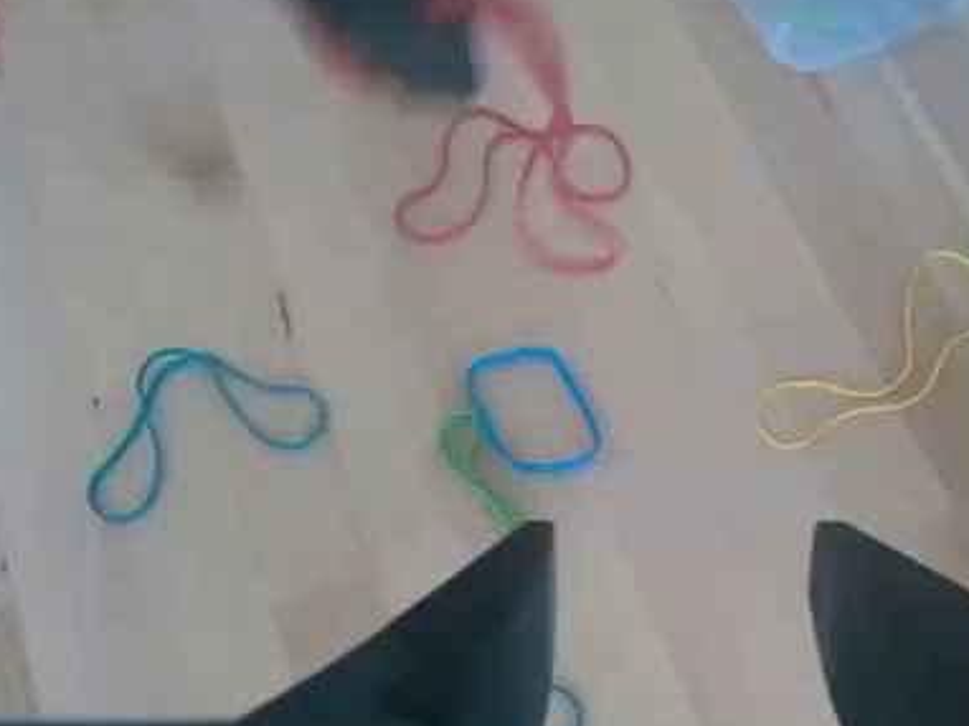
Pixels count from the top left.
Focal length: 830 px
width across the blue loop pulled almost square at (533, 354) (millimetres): 47
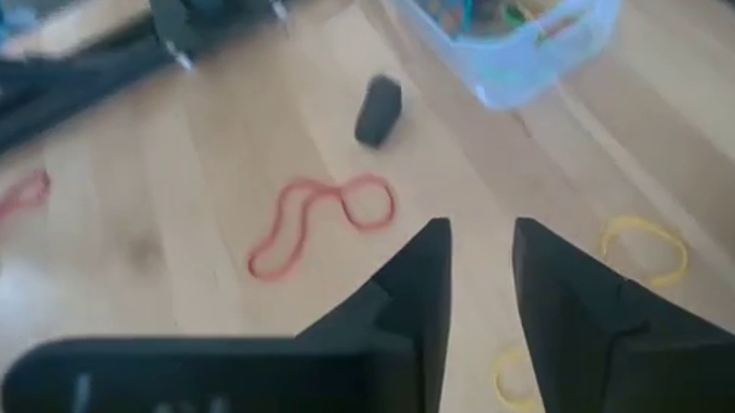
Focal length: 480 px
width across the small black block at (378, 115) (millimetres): 29
